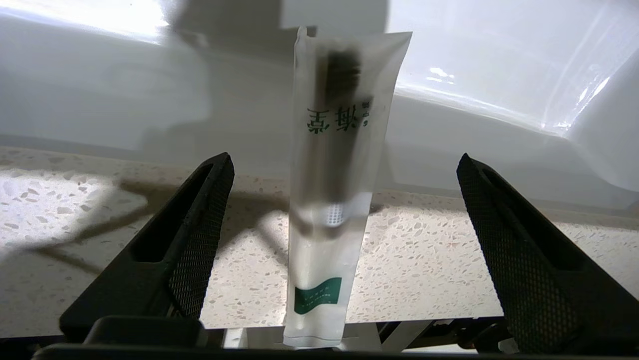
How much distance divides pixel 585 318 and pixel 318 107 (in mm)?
85

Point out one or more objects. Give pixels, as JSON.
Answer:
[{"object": "green label band", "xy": [317, 296]}]

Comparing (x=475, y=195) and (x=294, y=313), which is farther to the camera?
(x=294, y=313)

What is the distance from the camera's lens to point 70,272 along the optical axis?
5.93 inches

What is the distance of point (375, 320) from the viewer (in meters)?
0.249

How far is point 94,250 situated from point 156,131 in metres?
0.059

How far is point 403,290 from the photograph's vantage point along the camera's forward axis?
8.84 inches

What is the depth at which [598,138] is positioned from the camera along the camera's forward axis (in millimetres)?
289

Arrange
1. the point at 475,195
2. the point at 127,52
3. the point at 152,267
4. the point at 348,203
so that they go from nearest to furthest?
the point at 152,267 < the point at 475,195 < the point at 348,203 < the point at 127,52

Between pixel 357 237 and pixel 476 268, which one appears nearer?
pixel 357 237

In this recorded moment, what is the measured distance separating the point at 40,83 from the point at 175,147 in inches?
2.74

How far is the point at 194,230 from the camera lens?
0.292ft

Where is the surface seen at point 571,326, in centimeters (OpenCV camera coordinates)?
(5.5, 3.1, 7.0)

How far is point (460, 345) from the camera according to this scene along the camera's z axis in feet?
1.764

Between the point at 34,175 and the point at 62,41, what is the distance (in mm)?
101

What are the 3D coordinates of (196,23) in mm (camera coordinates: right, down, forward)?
(-77, -102, 207)

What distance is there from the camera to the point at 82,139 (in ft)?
0.448

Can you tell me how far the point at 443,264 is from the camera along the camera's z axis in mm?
209
